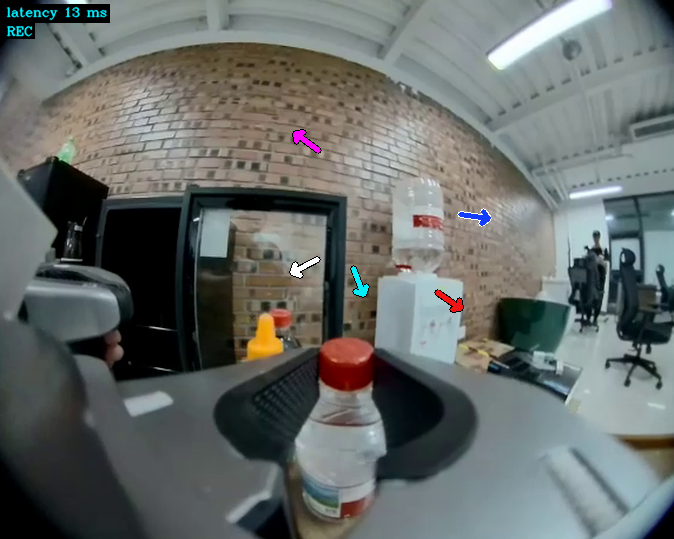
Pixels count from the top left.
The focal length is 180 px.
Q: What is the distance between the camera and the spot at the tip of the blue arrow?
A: About 50.6 inches.
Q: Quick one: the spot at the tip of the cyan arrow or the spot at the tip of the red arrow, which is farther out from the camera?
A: The spot at the tip of the cyan arrow.
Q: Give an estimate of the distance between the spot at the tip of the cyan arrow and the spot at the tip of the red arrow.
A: About 18.8 inches.
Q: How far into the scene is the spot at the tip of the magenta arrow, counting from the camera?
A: About 31.2 inches.
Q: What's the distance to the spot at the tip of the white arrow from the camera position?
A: About 15.7 inches.
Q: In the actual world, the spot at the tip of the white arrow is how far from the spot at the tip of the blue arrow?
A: About 70.7 inches.
